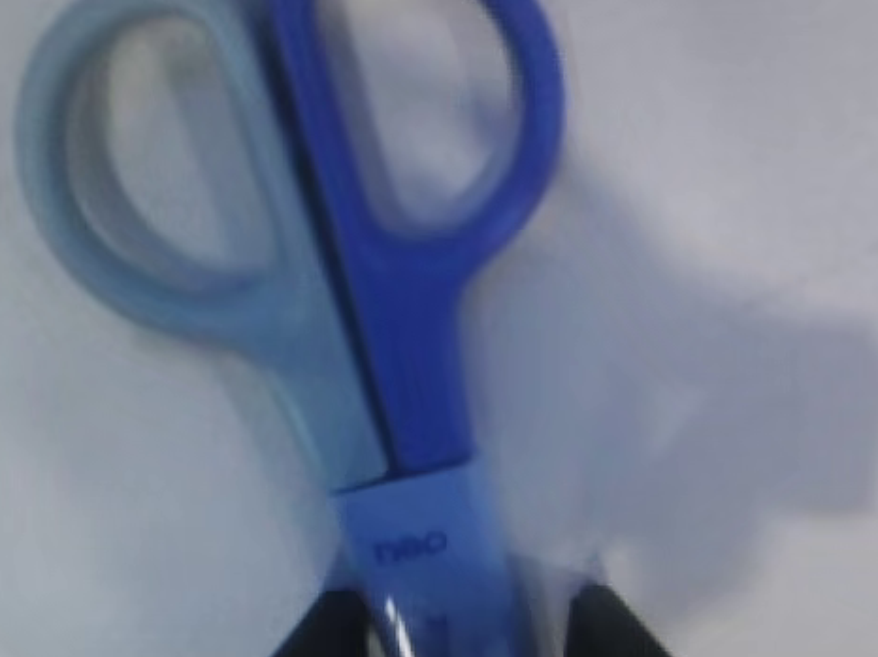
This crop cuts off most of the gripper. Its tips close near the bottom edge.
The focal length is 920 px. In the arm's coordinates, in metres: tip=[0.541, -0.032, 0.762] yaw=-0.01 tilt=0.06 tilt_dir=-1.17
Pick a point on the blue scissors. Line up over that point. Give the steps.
Blue scissors: pixel (357, 341)
Going straight down, the gripper lands at: (465, 653)
Gap right in the picture ≈ -0.012 m
Gap up in the picture ≈ 0.045 m
Picture right, in the arm's axes = (cos(yaw), sin(yaw)) = (cos(-0.01), sin(-0.01)) = (1.000, -0.010)
Picture up, in the arm's axes = (-sin(yaw), cos(yaw)) = (0.010, 1.000)
Move = gap right × picture right + gap up × picture up = -0.012 × (1.000, -0.010) + 0.045 × (0.010, 1.000) = (-0.012, 0.045) m
Target = tip + move = (0.541, -0.032) + (-0.012, 0.045) = (0.529, 0.013) m
Length of the move = √((-0.012)² + 0.045²) = 0.047 m
Already lined up (within 0.02 m)? 0.047 ≥ 0.02, so no
